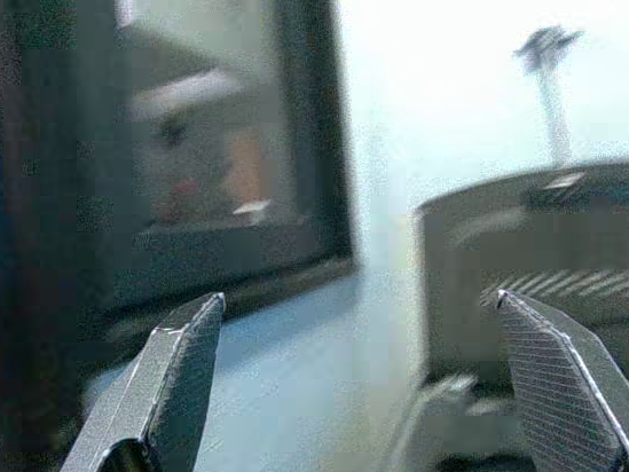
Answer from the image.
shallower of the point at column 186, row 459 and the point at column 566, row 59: the point at column 186, row 459
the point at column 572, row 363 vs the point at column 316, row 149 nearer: the point at column 572, row 363
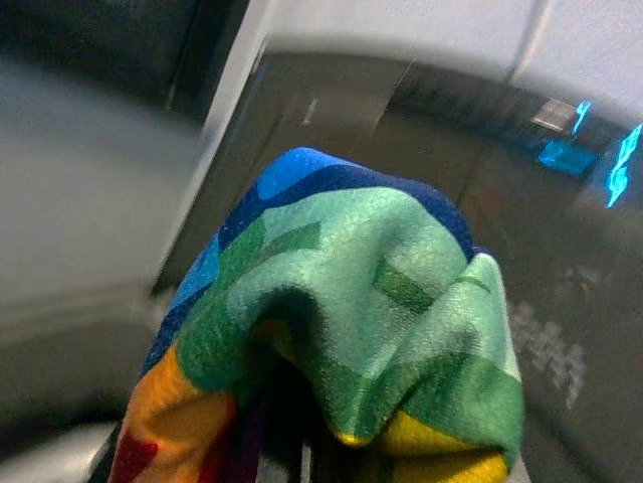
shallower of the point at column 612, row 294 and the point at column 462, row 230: the point at column 462, row 230
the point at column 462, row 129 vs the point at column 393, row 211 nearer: the point at column 393, row 211
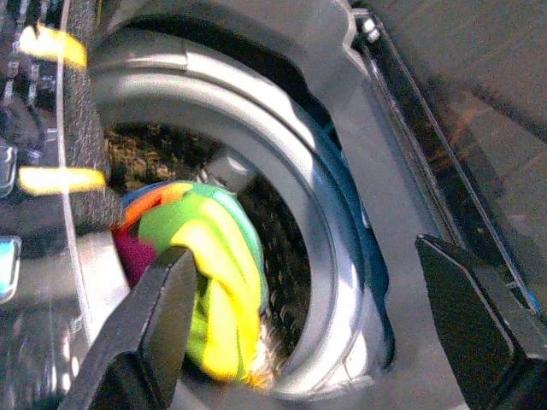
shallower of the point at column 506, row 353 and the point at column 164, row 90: the point at column 506, row 353
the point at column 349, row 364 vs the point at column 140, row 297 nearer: the point at column 140, row 297
